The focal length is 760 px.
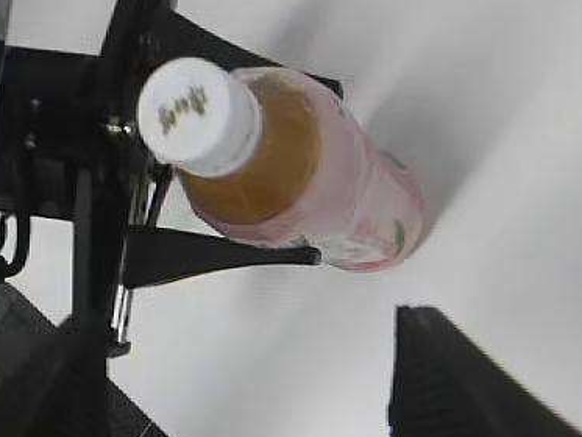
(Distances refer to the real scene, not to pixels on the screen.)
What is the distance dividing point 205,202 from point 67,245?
0.247 m

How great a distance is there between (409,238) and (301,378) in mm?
97

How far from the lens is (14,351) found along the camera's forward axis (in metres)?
1.523

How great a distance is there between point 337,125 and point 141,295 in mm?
223

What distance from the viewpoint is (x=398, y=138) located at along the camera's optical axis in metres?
0.410

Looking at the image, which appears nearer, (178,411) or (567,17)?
(567,17)

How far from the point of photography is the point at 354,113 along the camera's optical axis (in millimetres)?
421

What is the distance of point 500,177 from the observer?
0.389 meters

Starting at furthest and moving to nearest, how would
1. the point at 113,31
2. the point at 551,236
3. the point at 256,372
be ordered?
the point at 256,372
the point at 551,236
the point at 113,31

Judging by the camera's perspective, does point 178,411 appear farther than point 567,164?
Yes

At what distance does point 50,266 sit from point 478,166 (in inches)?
10.63

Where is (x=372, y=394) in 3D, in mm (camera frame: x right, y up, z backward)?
(42, -90, -398)

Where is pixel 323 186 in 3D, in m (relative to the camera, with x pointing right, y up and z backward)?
(0.012, 0.011, -0.271)

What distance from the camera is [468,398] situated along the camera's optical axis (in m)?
0.090

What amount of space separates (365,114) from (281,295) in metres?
0.110

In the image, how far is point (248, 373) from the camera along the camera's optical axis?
0.425 meters

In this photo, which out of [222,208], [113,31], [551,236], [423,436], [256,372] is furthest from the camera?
[256,372]

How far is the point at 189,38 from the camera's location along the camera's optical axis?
31.0 cm

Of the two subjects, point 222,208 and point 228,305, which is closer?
point 222,208

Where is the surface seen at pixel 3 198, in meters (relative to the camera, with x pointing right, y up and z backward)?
(-0.107, 0.007, -0.280)

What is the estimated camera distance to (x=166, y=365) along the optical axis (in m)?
0.444

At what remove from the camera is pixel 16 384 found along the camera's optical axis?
0.092 m
